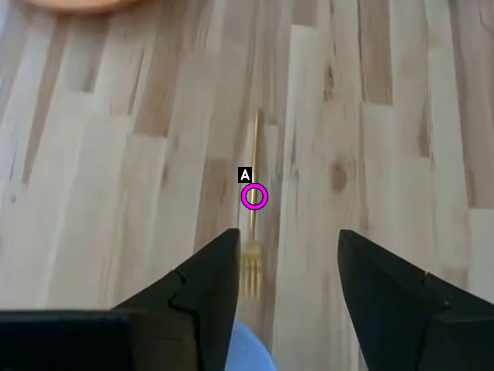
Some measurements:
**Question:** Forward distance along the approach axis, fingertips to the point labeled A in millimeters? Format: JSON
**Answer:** {"estimate_mm": 247}

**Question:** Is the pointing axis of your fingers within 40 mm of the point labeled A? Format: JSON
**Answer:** {"estimate": false}

